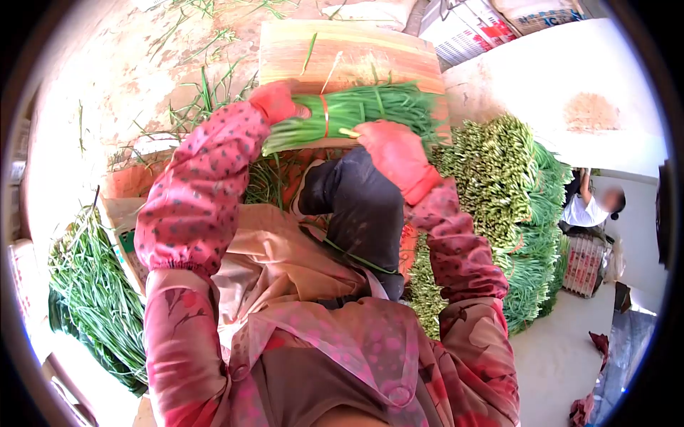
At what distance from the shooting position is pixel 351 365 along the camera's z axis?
0.522 feet

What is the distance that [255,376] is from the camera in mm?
163

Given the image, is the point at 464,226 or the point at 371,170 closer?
the point at 464,226

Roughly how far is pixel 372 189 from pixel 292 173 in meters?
0.441

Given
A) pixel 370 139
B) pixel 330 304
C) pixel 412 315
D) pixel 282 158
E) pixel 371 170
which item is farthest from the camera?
pixel 282 158

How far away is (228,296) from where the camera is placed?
34.3cm

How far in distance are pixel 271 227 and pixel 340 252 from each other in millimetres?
169

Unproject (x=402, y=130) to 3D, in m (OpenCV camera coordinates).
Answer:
(0.094, -0.127, 0.301)

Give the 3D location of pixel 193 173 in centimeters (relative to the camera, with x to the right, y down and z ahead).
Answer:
(-17.7, -5.0, 21.8)

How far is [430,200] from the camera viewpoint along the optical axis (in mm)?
273

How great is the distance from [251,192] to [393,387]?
693mm

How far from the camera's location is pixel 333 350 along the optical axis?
6.59 inches

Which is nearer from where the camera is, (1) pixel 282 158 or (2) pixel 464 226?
(2) pixel 464 226

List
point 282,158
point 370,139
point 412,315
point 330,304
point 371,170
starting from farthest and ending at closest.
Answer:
point 282,158
point 371,170
point 330,304
point 370,139
point 412,315

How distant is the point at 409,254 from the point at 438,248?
0.654 meters

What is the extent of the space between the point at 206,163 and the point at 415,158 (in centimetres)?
27.4

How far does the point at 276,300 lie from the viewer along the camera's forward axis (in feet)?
1.096

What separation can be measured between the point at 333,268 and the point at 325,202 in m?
0.184

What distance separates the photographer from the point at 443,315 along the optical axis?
0.988ft

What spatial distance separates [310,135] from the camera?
41.9 cm

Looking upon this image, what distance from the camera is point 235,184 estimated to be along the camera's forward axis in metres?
0.259

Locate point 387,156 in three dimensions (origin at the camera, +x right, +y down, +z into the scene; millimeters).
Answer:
(65, -81, 290)
